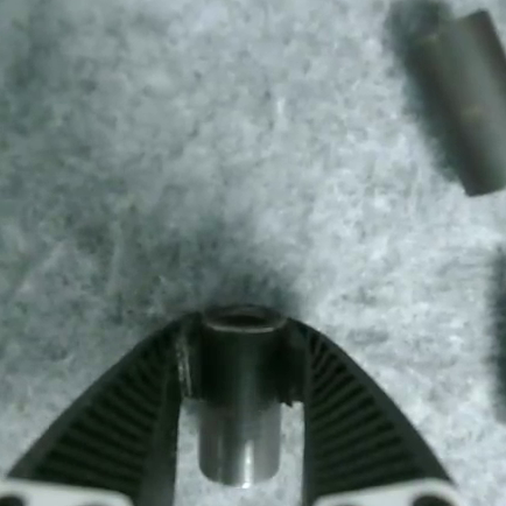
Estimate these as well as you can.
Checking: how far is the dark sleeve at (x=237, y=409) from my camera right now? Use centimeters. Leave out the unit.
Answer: 11
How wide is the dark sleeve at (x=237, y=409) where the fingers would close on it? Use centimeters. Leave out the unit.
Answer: 2
